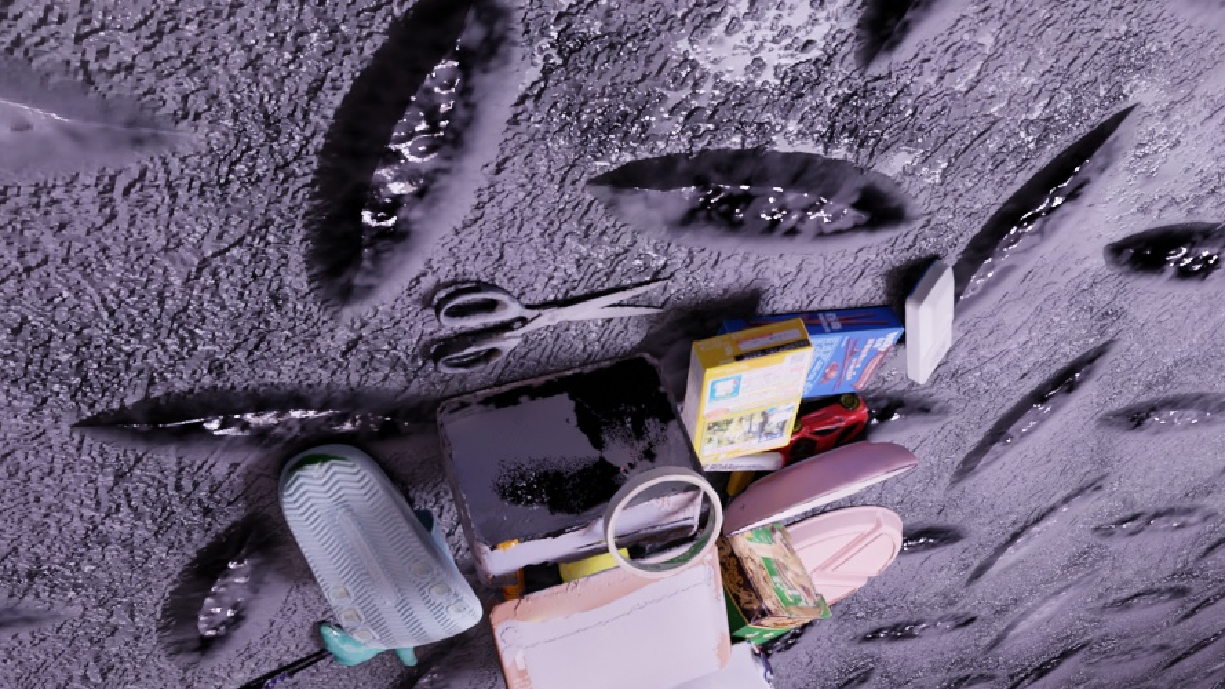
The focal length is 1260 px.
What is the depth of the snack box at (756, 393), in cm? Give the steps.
Opposite edges: (749, 327), (749, 455)
Real size ~ 9.9 cm
Size in pixels = 455 - 327 = 128 px
Depth = focal length * real size / size in pixels = 1260 * 9.9 / 128 = 97.5 cm
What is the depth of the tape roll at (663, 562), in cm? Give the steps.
Opposite edges: (602, 521), (722, 521)
Real size ~ 8.5 cm
Size in pixels = 722 - 602 = 120 px
Depth = focal length * real size / size in pixels = 1260 * 8.5 / 120 = 89.2 cm
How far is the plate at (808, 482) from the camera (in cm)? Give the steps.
Opposite edges: (723, 527), (913, 454)
Real size ~ 18.9 cm
Size in pixels = sqrt((913 - 723)**2 + (527 - 454)**2) = 204 px
Depth = focal length * real size / size in pixels = 1260 * 18.9 / 204 = 116.7 cm
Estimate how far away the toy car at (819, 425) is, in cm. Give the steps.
Opposite edges: (768, 451), (870, 416)
Real size ~ 9.6 cm
Size in pixels = sqrt((870 - 768)**2 + (451 - 416)**2) = 108 px
Depth = focal length * real size / size in pixels = 1260 * 9.6 / 108 = 112.0 cm
